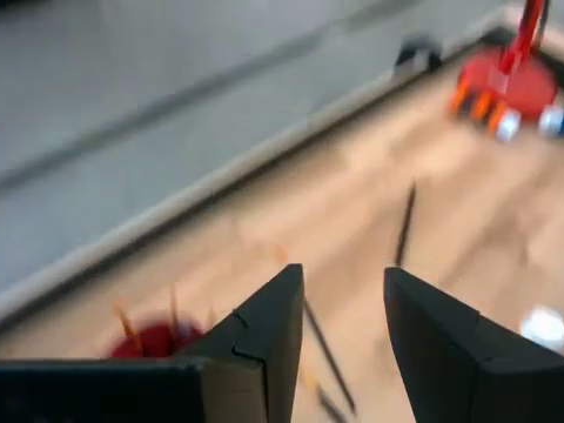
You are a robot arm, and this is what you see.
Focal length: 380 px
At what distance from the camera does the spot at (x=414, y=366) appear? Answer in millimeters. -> 82 mm
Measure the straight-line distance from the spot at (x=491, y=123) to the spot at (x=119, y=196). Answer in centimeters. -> 132.0 cm
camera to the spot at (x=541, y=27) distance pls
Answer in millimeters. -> 514 mm
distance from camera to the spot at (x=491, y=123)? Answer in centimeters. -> 52.4 cm
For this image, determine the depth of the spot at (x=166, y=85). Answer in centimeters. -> 183.9 cm
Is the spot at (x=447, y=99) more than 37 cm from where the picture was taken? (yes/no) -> Yes
